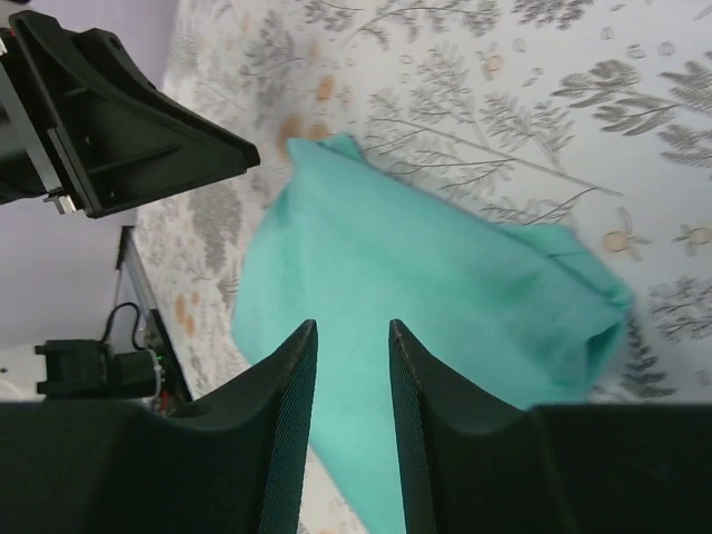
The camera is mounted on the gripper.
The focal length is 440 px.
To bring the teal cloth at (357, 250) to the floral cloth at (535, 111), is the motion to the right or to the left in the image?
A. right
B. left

A

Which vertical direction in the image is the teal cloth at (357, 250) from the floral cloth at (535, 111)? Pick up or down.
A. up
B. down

B

